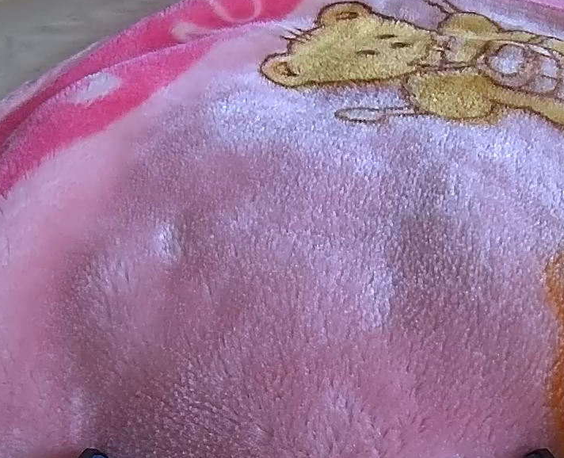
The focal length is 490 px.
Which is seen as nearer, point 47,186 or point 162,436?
point 162,436

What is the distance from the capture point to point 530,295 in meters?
0.11

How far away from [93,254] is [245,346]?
54mm

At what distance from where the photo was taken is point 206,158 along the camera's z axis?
0.547ft

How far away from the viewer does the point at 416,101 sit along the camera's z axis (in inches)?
8.12

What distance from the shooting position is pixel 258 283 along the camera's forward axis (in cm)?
12.1

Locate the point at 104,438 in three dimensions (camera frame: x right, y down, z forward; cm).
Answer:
(-3.9, 4.3, 9.3)

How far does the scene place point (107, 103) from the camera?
0.622ft

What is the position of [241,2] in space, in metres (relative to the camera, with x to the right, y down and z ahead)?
(-0.030, -0.160, 0.316)

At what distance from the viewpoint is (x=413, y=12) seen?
31.9 centimetres

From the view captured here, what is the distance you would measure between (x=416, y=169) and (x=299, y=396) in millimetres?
94

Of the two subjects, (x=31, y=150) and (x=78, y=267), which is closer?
(x=78, y=267)

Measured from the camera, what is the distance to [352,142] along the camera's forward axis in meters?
0.17

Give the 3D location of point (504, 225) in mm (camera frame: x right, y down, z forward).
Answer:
(66, -3, 135)

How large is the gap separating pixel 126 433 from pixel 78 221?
70mm

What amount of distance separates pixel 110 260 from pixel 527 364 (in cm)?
11.0

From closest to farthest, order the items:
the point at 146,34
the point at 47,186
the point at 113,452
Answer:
the point at 113,452 → the point at 47,186 → the point at 146,34

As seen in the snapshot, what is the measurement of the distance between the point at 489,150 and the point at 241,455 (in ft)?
0.46

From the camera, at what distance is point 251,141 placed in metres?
0.18

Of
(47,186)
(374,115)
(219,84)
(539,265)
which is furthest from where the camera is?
(219,84)

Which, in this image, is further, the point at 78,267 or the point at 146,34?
the point at 146,34

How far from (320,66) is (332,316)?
6.71 inches

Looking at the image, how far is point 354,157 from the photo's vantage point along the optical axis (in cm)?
16.7
